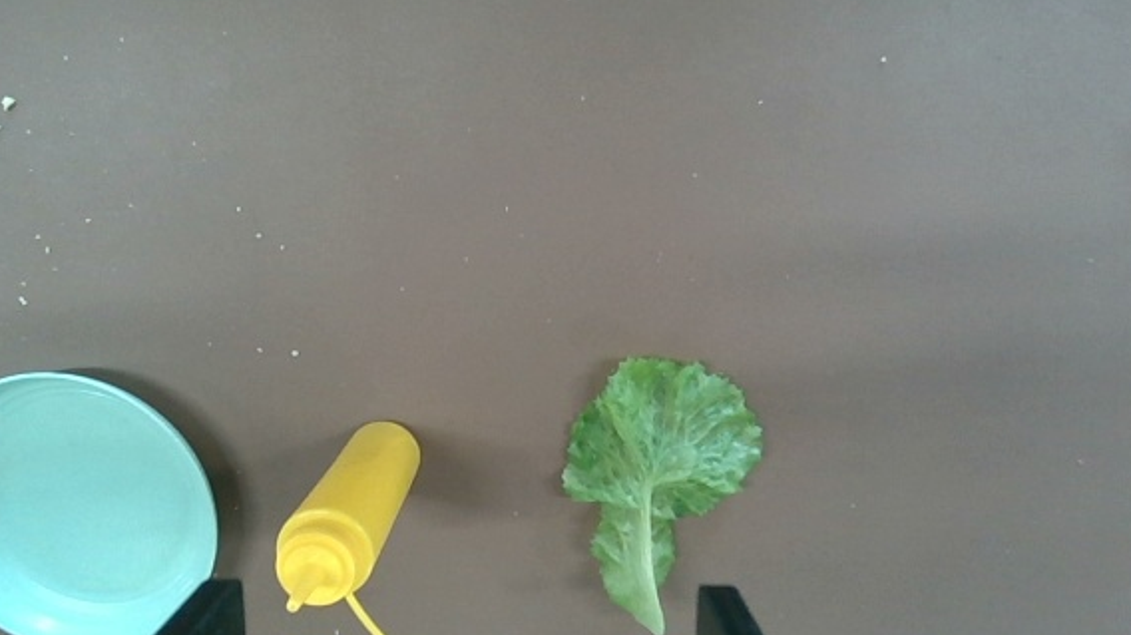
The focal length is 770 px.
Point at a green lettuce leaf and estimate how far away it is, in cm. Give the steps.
Position in the image: (668, 442)
Edges: (599, 562), (706, 369)
Apparent size = √((706 - 599)² + (562 - 369)²) = 221 px
Physical size ≈ 14.0 cm
Depth = focal length · physical size / apparent size = 770 · 14.0 / 221 = 48.8 cm
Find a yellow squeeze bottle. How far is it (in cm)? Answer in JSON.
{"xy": [331, 538], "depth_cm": 35.2}
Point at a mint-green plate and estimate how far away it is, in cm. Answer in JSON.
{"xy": [66, 502], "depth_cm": 51.6}
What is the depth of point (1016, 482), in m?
0.49
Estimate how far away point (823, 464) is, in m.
0.49
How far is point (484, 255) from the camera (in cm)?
47.0
